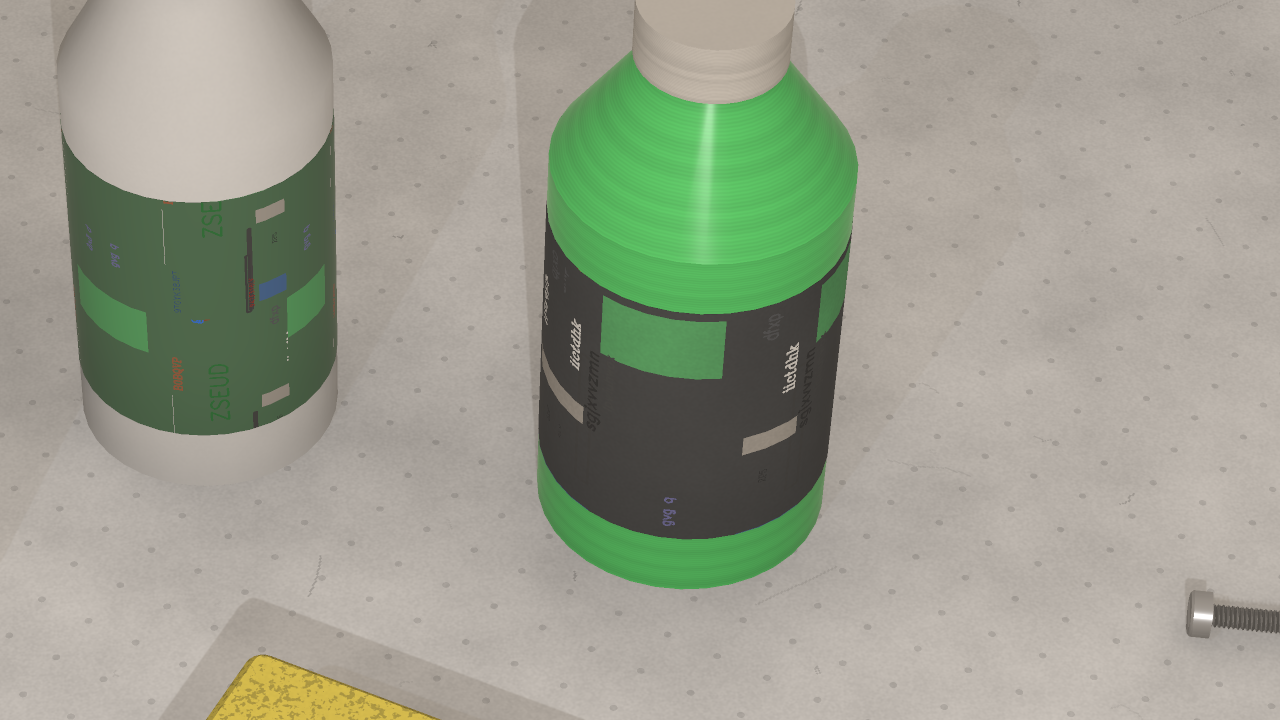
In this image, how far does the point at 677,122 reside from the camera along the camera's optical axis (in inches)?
28.90

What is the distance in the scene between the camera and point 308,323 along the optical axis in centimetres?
80.0

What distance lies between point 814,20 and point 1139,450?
155 millimetres

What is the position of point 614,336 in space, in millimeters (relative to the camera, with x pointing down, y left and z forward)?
(-5, 5, 758)

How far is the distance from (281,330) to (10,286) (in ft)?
0.300

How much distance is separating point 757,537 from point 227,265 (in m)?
0.121

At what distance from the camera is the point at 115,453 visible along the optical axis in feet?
2.690

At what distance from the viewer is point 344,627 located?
790 millimetres

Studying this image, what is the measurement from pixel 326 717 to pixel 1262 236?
27.3cm

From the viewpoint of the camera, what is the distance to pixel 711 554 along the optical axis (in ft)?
2.608

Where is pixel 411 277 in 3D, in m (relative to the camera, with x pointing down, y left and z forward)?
(-0.018, 0.050, 0.865)

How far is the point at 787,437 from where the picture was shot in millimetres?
780

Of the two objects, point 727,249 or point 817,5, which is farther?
point 817,5

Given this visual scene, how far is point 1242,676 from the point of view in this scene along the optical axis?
0.791m

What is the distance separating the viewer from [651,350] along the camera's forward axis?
0.756 m

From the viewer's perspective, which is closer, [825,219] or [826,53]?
[825,219]

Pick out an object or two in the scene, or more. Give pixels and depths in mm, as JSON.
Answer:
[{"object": "bottle", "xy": [693, 299], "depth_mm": 745}]

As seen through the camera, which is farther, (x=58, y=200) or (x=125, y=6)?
(x=58, y=200)
